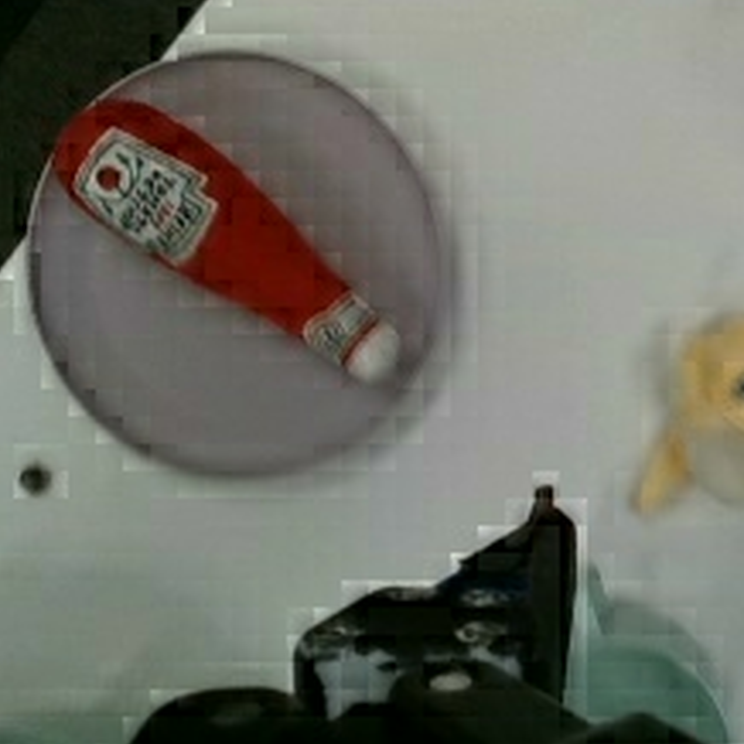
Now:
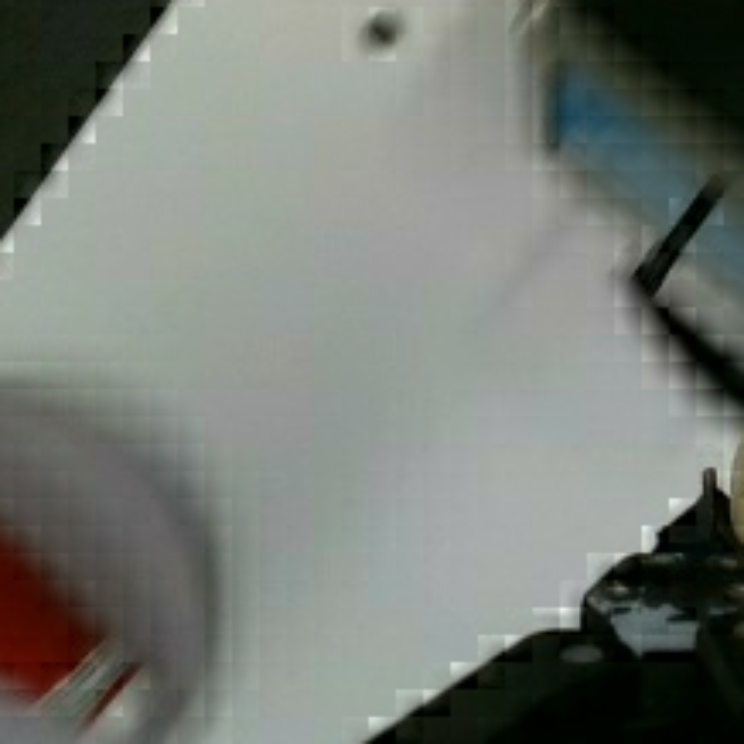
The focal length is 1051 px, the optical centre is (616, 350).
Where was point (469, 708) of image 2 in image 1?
on the gripper
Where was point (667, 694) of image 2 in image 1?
on the gripper
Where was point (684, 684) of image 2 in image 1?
on the gripper
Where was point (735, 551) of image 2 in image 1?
on the gripper
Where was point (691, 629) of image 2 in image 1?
on the gripper
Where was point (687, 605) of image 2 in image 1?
on the gripper
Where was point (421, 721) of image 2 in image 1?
on the gripper
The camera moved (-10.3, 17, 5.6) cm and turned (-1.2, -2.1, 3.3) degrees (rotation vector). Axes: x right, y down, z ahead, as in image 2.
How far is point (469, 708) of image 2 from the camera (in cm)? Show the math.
In image 1: it moves with the camera, so can't triangulate
Estimated depth ≈ 9.6 cm
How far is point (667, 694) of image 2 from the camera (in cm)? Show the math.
In image 1: it moves with the camera, so can't triangulate
Estimated depth ≈ 10.8 cm
